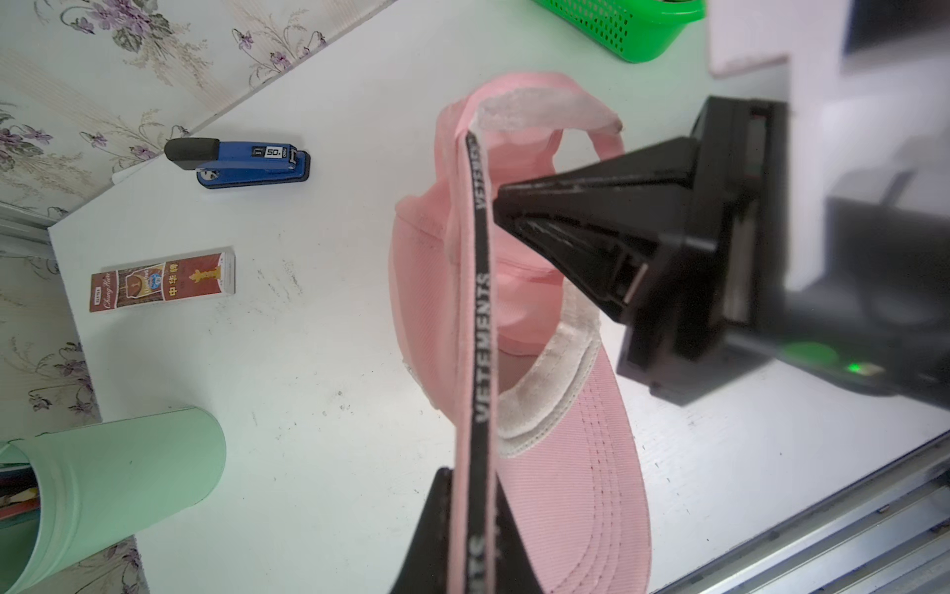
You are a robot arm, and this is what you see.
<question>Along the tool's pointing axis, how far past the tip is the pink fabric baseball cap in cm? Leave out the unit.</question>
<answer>4.6</answer>
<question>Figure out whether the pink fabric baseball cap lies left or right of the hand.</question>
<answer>right</answer>
